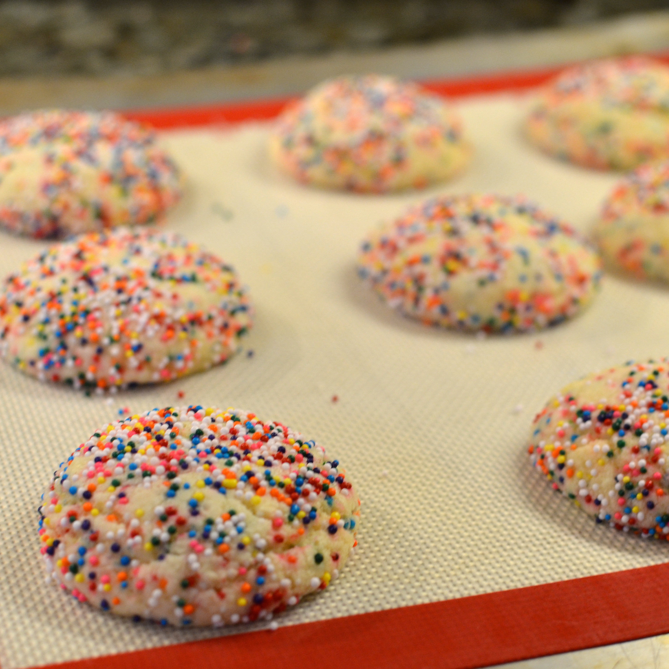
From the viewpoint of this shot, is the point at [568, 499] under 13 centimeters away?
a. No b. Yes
a. No
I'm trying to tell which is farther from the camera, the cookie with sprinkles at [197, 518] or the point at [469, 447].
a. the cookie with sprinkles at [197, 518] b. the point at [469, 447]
b. the point at [469, 447]
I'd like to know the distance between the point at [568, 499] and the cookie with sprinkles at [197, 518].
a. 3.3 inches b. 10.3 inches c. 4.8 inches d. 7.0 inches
a. 3.3 inches
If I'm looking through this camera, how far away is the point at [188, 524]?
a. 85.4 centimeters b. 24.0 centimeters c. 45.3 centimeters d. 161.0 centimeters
b. 24.0 centimeters
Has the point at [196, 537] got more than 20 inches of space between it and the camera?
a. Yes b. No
b. No
